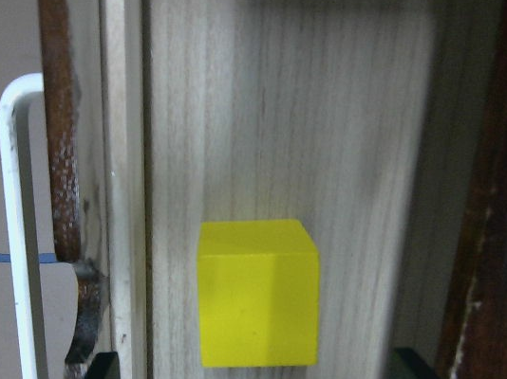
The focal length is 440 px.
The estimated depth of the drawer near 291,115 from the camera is 20.8cm.
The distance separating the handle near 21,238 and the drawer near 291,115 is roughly 13.3cm.
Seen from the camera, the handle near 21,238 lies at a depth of 18.8cm.
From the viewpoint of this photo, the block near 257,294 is 17.6cm away.
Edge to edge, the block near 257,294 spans 4.9cm.
